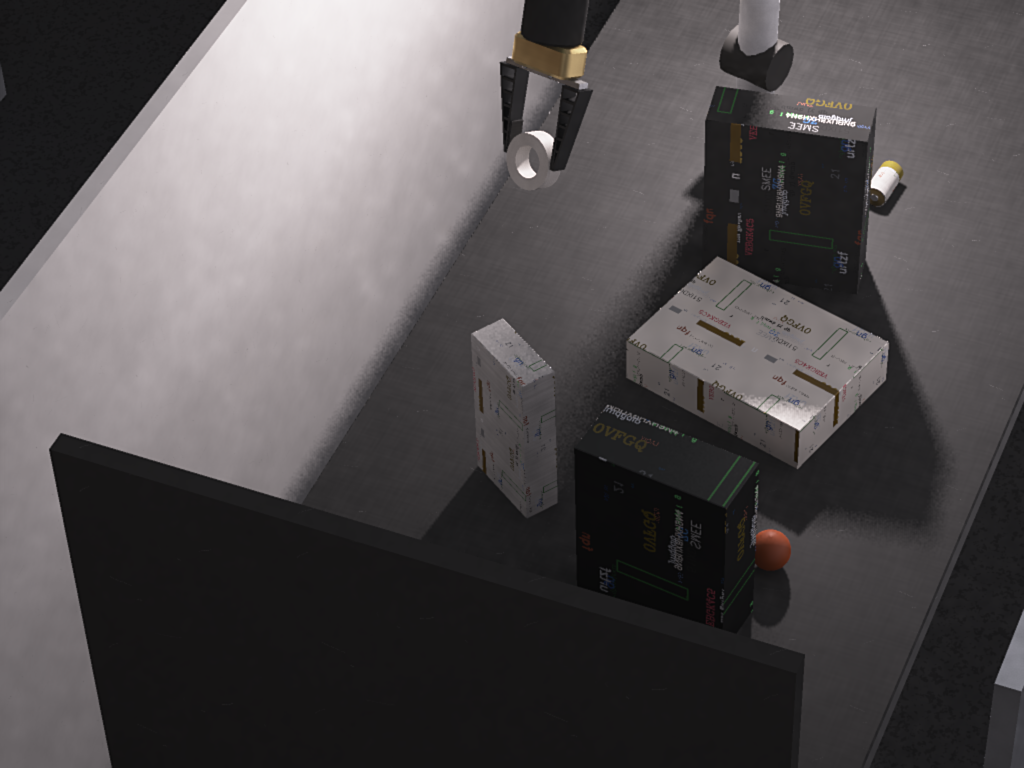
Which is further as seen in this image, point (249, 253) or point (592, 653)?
point (249, 253)

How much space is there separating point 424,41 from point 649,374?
0.761 meters

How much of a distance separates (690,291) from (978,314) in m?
0.308

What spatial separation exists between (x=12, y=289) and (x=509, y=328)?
474mm

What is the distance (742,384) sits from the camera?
303.1cm

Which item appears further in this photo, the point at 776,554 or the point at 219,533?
the point at 776,554

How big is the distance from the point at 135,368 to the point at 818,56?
2.932 feet

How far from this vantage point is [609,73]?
3471 mm

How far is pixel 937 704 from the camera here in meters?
3.634

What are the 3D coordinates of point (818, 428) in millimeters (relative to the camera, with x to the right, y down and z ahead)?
(306, 44, 3020)

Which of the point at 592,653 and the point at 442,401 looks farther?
the point at 442,401

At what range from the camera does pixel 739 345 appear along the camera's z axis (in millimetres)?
3071

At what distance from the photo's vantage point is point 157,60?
4.546 m

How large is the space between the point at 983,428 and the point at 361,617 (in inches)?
34.06

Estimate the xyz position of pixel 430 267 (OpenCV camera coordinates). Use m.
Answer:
(-0.106, -0.151, 3.920)

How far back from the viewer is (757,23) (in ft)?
10.553

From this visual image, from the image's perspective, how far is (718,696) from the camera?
2.331m

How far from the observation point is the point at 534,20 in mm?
2884

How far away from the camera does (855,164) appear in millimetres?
3074

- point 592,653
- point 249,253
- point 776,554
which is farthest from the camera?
point 249,253

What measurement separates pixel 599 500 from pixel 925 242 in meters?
0.637

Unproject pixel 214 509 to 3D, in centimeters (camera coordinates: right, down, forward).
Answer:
(-23.9, 10.1, 242.7)

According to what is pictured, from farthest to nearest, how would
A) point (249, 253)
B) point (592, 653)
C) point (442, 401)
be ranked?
point (249, 253), point (442, 401), point (592, 653)
